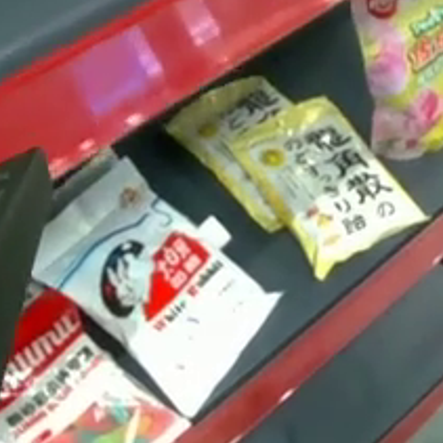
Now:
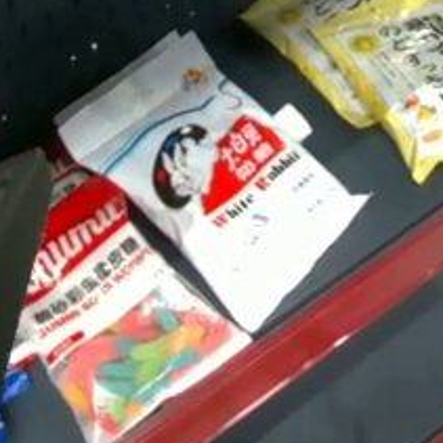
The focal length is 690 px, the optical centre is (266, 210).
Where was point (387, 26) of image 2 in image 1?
[290, 140]
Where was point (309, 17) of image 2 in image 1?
[224, 131]
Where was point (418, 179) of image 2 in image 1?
[320, 277]
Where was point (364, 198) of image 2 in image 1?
[277, 296]
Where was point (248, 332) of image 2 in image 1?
[188, 418]
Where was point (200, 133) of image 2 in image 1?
[138, 248]
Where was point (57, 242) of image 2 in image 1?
[23, 353]
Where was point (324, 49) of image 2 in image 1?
[238, 162]
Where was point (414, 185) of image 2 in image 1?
[317, 282]
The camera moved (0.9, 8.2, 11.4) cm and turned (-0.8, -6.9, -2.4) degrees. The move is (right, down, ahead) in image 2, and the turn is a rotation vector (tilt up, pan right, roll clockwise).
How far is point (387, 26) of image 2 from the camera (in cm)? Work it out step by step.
In image 1: (290, 140)
Lens distortion: small
Without the rotation = (290, 140) rotated by (0.8, 6.9, 2.4) degrees = (377, 132)
Shift in y = 132 − 26 = 106 px
Pixels from centre = 132 − 210 = -78 px
Depth = (focal length × move down − pixels from centre × move ahead) ÷ shift = (690 × 8.2 − (-78) × 11.4) ÷ 106 = (5658 − (-889.2)) ÷ 106 = 6547.2 ÷ 106 = 61.8 cm
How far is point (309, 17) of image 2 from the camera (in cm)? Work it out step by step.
In image 1: (224, 131)
Lens distortion: small
Without the rotation = (224, 131) rotated by (0.8, 6.9, 2.4) degrees = (311, 121)
Shift in y = 121 − 17 = 104 px
Pixels from centre = 121 − 210 = -89 px
Depth = (focal length × move down − pixels from centre × move ahead) ÷ shift = (690 × 8.2 − (-89) × 11.4) ÷ 104 = (5658 − (-1014.6)) ÷ 104 = 6672.6 ÷ 104 = 64.2 cm
